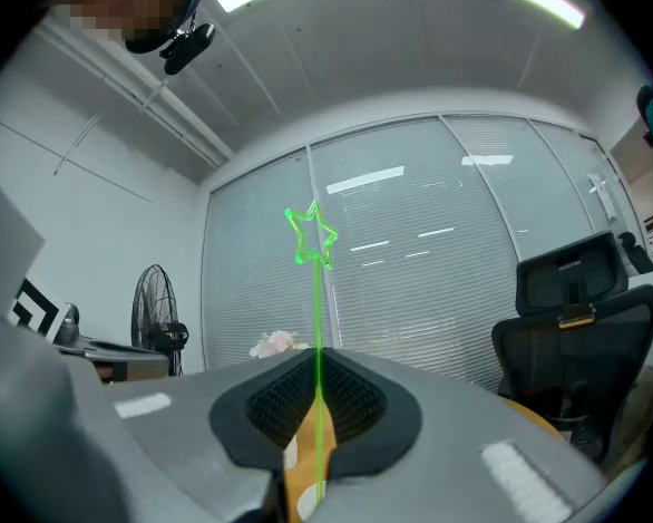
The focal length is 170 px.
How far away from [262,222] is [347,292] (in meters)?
0.807

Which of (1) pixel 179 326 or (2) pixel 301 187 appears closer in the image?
(1) pixel 179 326

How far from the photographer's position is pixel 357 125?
1154mm

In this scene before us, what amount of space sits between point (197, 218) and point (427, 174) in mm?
2056

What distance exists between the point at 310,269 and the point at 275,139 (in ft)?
4.414

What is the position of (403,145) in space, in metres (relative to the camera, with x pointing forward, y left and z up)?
(1.016, -0.556, 0.826)

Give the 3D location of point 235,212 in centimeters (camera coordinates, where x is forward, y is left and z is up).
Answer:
(131.8, 78.1, 42.8)

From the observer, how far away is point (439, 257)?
0.802m

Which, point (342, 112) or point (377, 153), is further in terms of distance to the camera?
point (342, 112)

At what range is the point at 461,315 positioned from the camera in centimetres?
70.3

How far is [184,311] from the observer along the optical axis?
1.152 meters

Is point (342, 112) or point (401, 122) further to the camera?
point (342, 112)

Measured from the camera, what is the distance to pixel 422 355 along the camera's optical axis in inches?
28.05

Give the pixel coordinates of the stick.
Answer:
(317, 315)

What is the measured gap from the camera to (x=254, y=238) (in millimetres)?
1184

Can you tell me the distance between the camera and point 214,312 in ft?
3.753

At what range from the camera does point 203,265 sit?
1.297 meters

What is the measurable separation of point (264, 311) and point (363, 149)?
1324 mm
